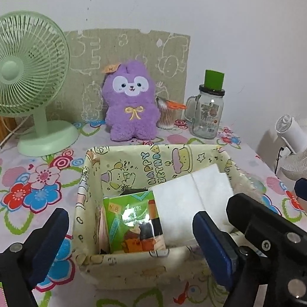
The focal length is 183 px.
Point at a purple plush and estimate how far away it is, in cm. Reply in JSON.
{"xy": [130, 102], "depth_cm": 42.0}
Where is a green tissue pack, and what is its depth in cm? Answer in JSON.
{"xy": [132, 226], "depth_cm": 16.8}
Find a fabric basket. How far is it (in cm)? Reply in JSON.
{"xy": [142, 272], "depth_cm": 12.5}
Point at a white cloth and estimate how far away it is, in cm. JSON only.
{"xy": [190, 206], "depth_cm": 17.4}
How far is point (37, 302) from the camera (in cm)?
14.8
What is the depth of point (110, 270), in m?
0.12
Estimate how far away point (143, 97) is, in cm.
42.7
